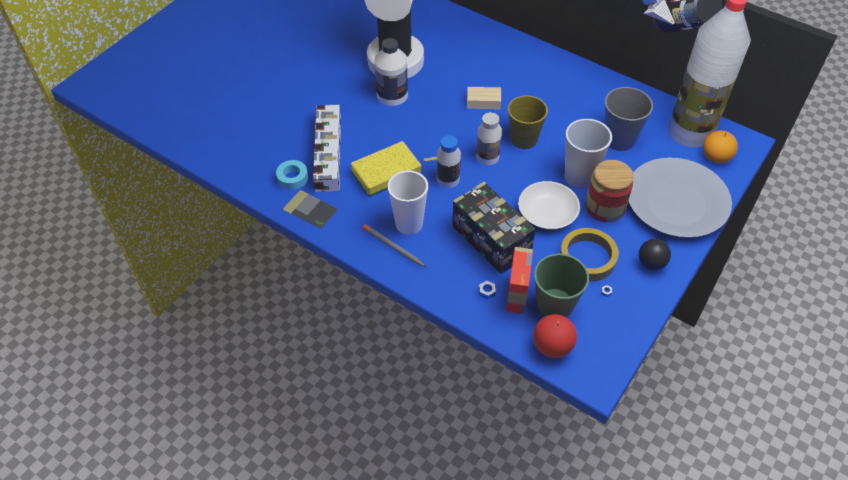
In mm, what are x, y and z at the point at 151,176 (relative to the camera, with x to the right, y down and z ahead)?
(-684, -159, 2095)

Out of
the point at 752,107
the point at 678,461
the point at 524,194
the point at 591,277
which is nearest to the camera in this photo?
the point at 591,277

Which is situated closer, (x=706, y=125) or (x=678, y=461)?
(x=706, y=125)

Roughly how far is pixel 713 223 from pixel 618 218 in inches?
6.49

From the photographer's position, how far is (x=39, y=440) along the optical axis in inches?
85.77

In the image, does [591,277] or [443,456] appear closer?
[591,277]

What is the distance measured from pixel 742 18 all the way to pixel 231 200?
3.121 ft

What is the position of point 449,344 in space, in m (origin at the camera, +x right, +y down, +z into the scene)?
(0.072, 0.293, 2.342)

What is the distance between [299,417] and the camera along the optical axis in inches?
87.11

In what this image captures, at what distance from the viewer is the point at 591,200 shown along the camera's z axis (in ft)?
4.818

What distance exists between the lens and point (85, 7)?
1.687 meters

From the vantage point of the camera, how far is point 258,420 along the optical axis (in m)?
2.208

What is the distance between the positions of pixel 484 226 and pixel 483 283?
96 millimetres

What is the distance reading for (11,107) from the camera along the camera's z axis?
9.589 feet

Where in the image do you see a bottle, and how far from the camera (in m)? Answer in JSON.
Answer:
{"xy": [489, 140], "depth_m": 1.524}

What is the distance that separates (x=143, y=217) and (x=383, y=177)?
2.940 ft

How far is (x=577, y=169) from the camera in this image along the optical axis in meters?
1.494

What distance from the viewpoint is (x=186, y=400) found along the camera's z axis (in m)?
2.244

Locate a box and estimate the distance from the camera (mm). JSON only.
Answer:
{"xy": [327, 148], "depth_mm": 1555}
